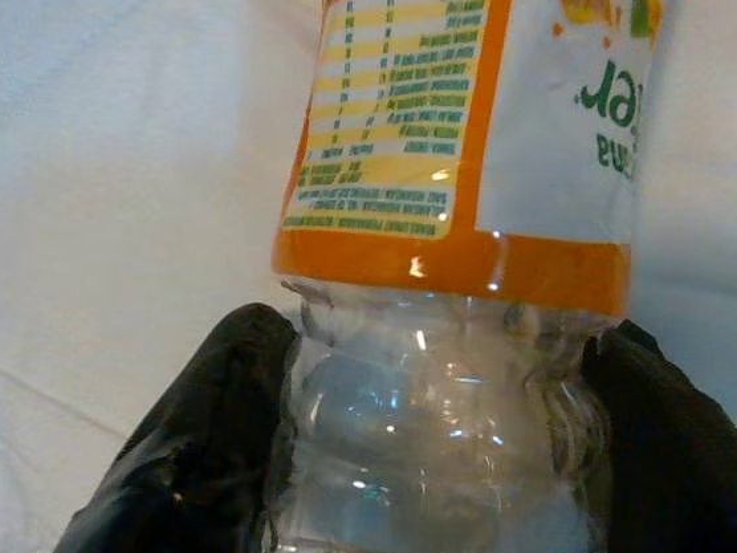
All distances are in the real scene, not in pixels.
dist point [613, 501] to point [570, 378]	1.8 cm
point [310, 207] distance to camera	8.0 cm
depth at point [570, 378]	7.7 cm
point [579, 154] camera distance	7.4 cm
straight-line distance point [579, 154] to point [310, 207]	3.9 cm
